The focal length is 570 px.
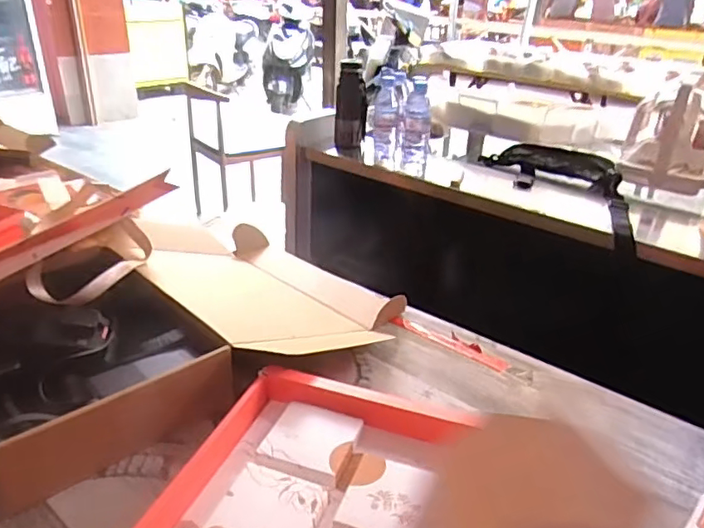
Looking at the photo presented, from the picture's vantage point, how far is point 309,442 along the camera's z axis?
1.884 ft

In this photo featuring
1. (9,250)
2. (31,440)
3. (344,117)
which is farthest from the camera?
(344,117)

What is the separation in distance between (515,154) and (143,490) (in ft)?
3.718

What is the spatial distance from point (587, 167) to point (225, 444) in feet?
3.442

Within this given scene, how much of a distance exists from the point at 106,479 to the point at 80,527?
0.062 meters

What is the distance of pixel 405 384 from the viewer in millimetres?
754

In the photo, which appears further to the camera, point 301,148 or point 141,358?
point 301,148

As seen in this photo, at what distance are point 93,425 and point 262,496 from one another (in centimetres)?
20.2

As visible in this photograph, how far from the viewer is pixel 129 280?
0.828 m

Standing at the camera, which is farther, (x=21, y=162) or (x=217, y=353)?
(x=21, y=162)

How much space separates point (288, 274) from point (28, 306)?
0.442m

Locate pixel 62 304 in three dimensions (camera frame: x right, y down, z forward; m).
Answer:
(-0.376, 0.052, 0.742)

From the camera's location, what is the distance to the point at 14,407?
63.9 centimetres

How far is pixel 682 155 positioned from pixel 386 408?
113.2cm

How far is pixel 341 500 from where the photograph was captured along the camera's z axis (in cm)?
52.6

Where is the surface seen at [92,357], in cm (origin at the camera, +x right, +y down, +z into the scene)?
(-31.7, 11.4, 69.7)

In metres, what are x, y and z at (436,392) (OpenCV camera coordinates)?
(0.110, 0.167, 0.743)

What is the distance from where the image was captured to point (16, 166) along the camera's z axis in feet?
5.016

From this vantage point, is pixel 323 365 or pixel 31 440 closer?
pixel 31 440

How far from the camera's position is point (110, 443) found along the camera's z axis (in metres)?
0.603

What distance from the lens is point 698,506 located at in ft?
1.879

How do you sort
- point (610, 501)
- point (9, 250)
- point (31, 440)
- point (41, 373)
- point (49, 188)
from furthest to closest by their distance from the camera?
1. point (49, 188)
2. point (9, 250)
3. point (41, 373)
4. point (31, 440)
5. point (610, 501)

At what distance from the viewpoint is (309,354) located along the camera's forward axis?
0.764 metres
